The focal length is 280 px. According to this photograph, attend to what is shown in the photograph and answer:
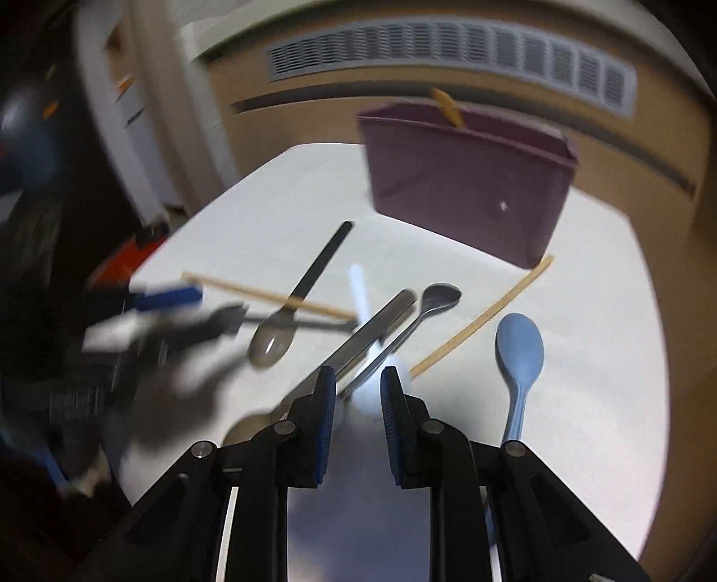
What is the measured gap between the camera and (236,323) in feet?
0.676

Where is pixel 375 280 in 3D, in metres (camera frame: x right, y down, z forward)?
(0.015, -0.018, 0.216)

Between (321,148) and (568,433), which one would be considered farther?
(321,148)

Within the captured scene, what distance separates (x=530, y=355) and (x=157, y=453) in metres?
0.263

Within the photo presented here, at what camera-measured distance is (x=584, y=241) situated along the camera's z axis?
0.710 ft

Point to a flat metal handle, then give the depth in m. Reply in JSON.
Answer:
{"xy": [381, 323], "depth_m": 0.183}

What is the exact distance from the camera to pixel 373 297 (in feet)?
0.675

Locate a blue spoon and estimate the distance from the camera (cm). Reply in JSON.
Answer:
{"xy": [520, 349], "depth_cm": 14.6}

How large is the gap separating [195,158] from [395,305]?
600 mm

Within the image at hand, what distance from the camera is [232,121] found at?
1.628ft

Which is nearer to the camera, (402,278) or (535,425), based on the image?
(535,425)

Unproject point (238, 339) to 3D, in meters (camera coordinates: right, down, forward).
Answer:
(-0.090, 0.027, 0.196)

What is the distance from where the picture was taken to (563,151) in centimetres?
16.0

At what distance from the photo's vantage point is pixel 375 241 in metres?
0.246

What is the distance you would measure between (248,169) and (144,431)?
637mm

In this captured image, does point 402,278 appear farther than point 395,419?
Yes

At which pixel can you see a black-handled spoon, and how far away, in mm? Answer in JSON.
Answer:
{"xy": [287, 323], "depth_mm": 199}

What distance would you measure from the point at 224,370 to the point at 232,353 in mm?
14

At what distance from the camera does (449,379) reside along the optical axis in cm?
15.8

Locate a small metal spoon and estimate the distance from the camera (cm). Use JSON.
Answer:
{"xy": [442, 297], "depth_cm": 18.9}

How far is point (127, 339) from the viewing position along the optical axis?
0.210 meters

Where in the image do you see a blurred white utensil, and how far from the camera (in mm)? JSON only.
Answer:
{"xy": [358, 291], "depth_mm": 211}
